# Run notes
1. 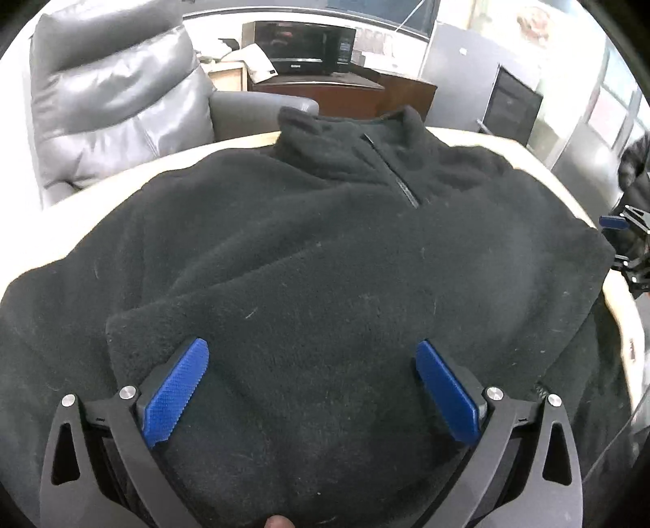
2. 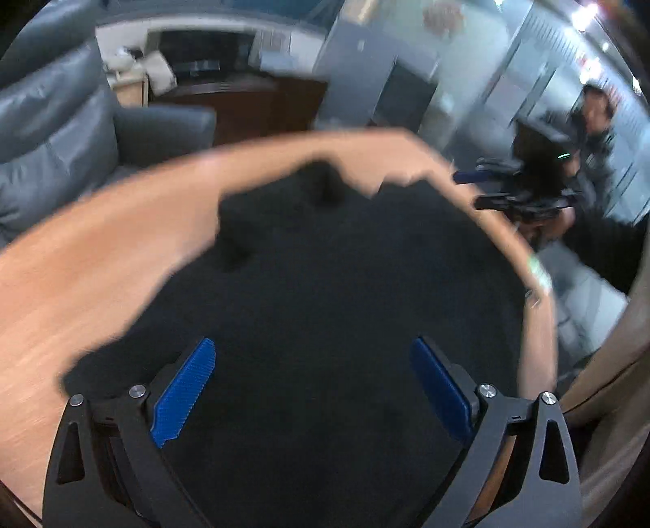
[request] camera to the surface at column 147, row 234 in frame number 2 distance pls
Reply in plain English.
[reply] Somewhere near 7.8 inches.
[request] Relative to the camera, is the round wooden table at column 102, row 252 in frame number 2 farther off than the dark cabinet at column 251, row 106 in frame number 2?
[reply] No.
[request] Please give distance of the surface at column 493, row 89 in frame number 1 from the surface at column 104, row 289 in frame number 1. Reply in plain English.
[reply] It's about 61.1 inches.
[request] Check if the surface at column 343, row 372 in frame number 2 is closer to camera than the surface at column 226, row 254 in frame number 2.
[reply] Yes.
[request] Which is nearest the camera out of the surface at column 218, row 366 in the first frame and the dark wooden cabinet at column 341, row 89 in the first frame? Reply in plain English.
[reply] The surface at column 218, row 366 in the first frame, it seems.
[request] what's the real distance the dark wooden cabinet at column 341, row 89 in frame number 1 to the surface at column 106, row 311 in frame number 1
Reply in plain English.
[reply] I get 48.7 inches.
